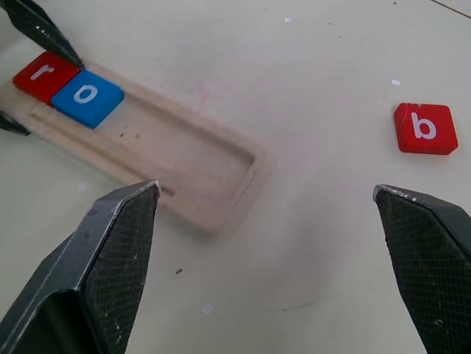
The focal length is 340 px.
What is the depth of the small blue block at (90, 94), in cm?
22.0
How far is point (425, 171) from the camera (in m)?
0.20
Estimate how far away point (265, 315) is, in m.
0.15
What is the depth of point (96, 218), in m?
0.07
